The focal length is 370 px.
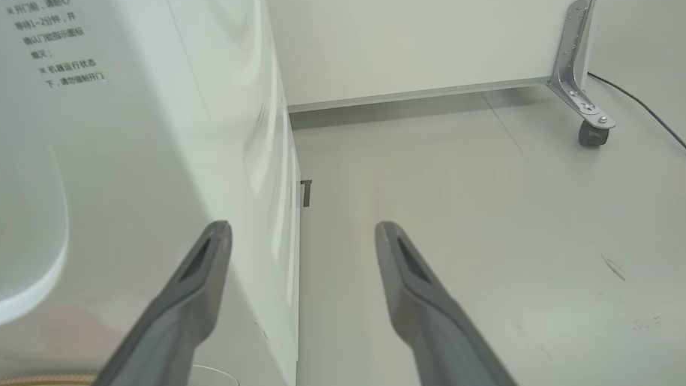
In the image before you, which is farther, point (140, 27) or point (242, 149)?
point (242, 149)

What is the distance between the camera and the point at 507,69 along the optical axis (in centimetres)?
84.1

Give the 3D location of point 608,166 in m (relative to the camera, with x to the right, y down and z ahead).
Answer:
(0.475, -0.046, 0.738)

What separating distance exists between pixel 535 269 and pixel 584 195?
0.200m

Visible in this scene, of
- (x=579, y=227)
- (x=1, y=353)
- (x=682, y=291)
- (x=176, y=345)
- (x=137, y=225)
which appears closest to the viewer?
(x=176, y=345)

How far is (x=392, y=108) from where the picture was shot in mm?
970

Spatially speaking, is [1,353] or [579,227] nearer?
[1,353]

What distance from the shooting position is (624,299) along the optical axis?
52.7 centimetres

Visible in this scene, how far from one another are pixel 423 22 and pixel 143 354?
0.811 metres

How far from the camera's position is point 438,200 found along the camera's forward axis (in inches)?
27.59

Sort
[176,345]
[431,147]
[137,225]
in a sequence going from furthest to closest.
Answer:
[431,147]
[137,225]
[176,345]

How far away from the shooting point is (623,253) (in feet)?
1.927

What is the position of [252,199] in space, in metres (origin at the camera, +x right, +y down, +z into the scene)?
(-0.083, 0.005, 0.327)

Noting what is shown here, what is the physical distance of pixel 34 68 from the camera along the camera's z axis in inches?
5.88

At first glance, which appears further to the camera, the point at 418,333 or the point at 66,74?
the point at 66,74

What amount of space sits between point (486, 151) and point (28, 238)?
2.537ft

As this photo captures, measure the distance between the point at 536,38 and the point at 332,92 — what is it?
1.349 feet

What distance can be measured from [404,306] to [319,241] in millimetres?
558

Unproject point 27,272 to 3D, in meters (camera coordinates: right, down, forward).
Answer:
(-0.253, 0.063, 0.254)

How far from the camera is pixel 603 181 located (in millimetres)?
710

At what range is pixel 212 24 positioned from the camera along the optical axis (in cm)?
26.7

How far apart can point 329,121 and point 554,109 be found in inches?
19.79

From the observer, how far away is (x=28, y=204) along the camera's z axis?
8.46 inches
